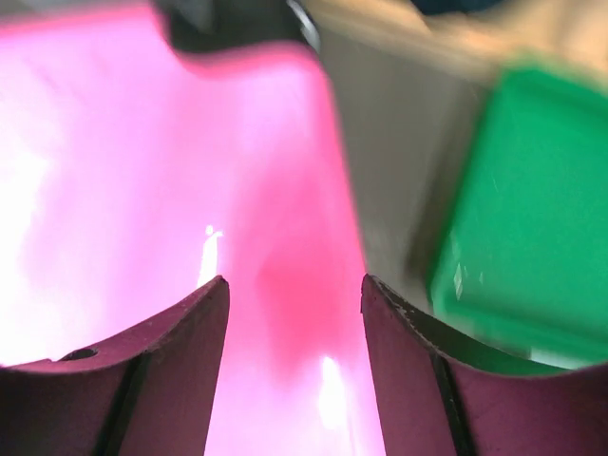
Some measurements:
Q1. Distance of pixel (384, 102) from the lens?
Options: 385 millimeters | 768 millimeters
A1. 385 millimeters

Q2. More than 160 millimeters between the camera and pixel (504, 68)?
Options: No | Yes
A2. Yes

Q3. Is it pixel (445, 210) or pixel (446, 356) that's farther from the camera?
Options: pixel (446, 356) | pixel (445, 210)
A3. pixel (445, 210)

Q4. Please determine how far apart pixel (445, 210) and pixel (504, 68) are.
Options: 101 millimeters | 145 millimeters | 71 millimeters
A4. 145 millimeters

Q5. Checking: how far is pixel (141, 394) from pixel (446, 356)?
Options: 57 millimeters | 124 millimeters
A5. 57 millimeters

